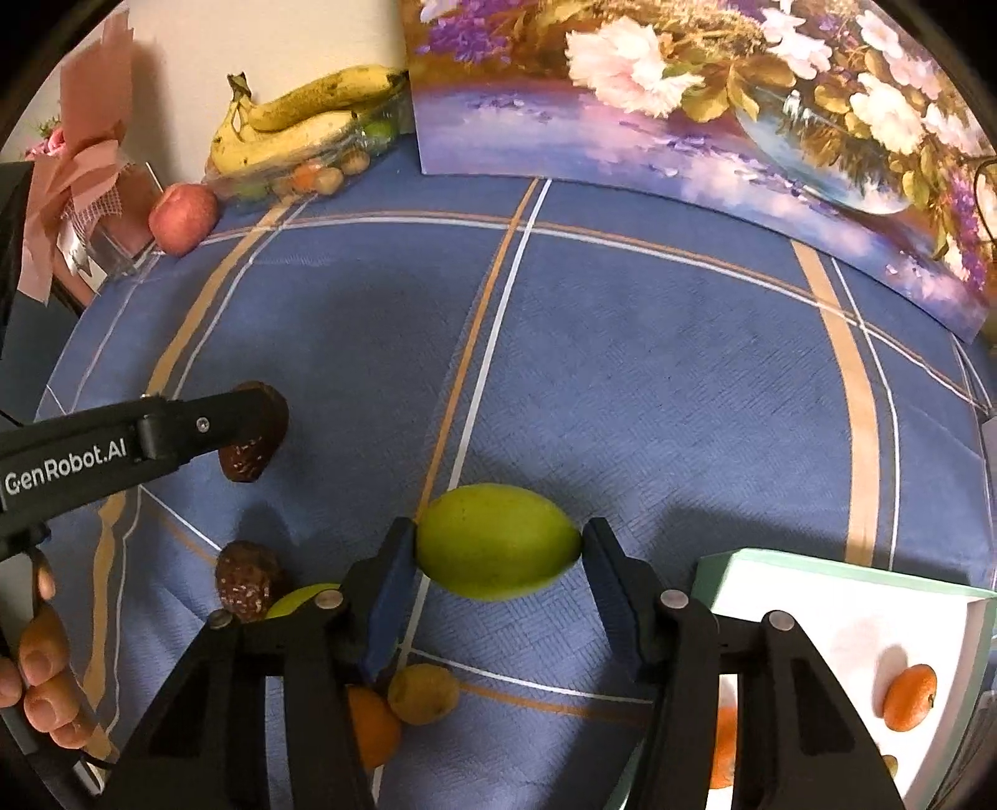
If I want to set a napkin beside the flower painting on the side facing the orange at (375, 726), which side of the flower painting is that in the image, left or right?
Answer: left
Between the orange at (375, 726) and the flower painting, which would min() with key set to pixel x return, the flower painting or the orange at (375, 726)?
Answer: the orange
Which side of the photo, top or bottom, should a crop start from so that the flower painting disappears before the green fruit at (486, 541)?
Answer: top
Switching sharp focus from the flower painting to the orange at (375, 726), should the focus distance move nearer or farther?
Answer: nearer
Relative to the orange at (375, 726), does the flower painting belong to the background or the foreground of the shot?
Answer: the background
